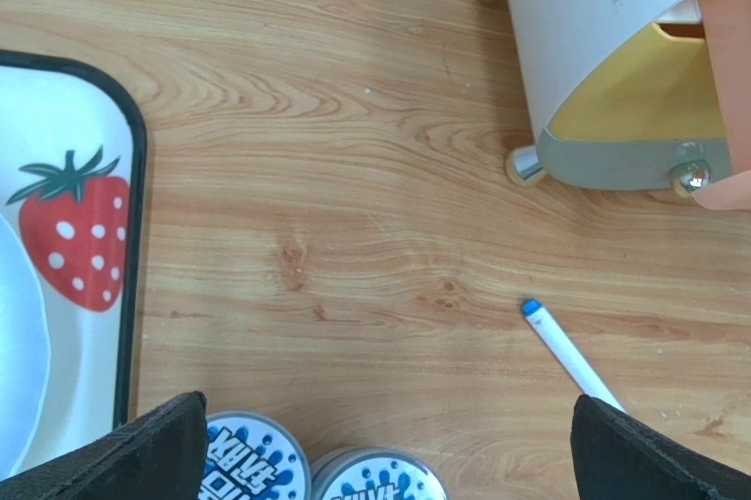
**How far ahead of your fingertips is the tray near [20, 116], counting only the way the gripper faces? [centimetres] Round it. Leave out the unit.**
21

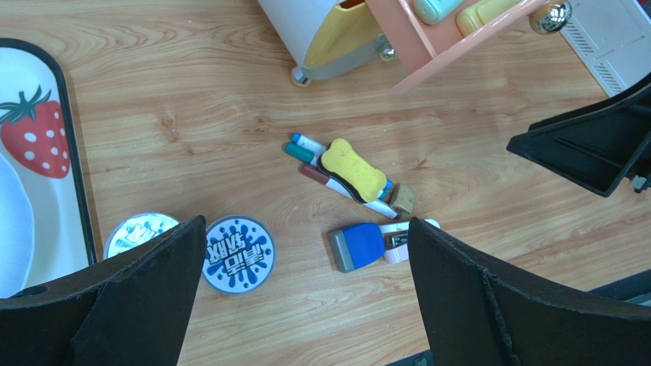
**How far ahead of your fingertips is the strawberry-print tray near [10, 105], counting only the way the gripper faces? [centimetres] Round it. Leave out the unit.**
17

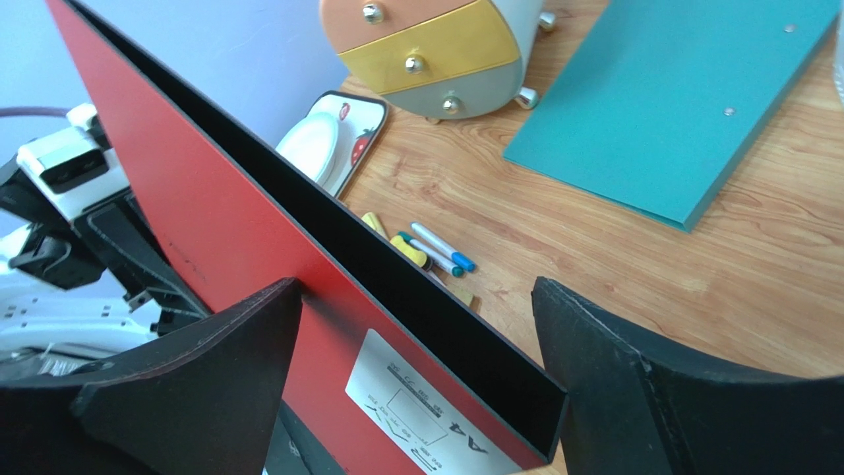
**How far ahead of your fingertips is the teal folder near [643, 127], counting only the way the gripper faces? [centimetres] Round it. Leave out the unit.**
27

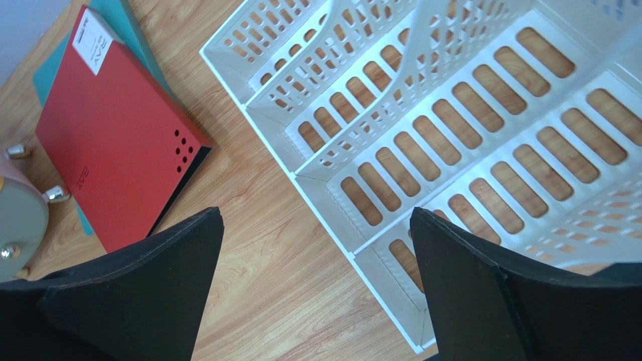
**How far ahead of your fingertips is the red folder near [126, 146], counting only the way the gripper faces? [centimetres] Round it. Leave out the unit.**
22

